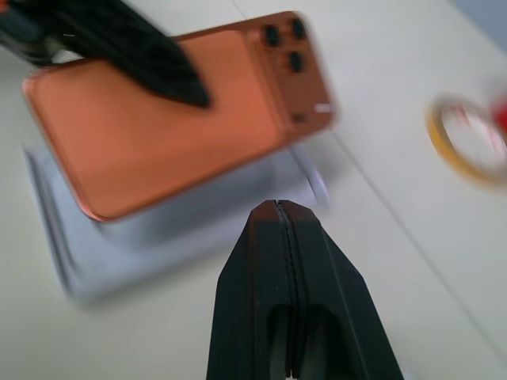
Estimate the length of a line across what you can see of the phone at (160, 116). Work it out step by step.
Real size ≈ 15.7 cm
Endpoints: (54, 153), (317, 64)
Size in the image = sqrt((317 - 54)^2 + (153 - 64)^2) = 278 px
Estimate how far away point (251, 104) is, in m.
0.18
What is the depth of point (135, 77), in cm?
15.5
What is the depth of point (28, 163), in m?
0.21
